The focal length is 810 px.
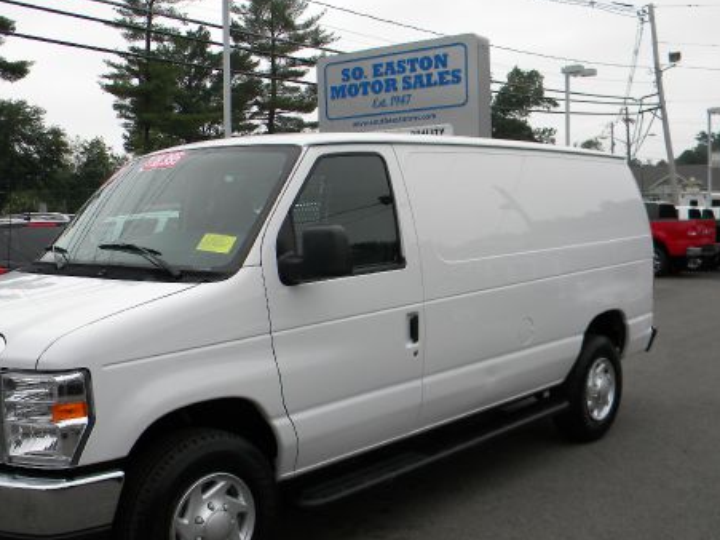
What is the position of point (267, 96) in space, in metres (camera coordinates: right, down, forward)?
(-4.51, -8.40, 39.24)

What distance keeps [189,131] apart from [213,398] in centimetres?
3763

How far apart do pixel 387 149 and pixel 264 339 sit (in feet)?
4.54

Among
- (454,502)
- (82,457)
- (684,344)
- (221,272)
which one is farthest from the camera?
(684,344)

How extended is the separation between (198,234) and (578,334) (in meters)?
3.16

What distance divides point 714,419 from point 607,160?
2391 mm

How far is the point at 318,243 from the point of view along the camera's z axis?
3.58 metres

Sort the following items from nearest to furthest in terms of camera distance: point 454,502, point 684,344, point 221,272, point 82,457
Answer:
point 82,457, point 221,272, point 454,502, point 684,344

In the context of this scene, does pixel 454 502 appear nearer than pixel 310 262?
No

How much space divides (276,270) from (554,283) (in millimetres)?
2494

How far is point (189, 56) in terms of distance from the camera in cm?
4186

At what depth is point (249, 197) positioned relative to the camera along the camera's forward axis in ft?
12.8

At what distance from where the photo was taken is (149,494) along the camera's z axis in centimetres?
320

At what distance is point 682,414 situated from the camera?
7.03 metres

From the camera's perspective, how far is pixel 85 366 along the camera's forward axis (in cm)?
300

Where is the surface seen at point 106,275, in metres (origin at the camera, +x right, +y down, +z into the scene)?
(-1.20, 0.03, 3.77)

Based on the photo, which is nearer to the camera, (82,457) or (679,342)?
(82,457)

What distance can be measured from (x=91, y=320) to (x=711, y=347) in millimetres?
9284

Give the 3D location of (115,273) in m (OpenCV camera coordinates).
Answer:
(-1.15, 0.02, 3.75)

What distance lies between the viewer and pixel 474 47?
11.3 meters

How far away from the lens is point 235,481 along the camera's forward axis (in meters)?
3.55

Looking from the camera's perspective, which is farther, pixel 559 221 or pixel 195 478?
pixel 559 221

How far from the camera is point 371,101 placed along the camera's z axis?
12.7 metres
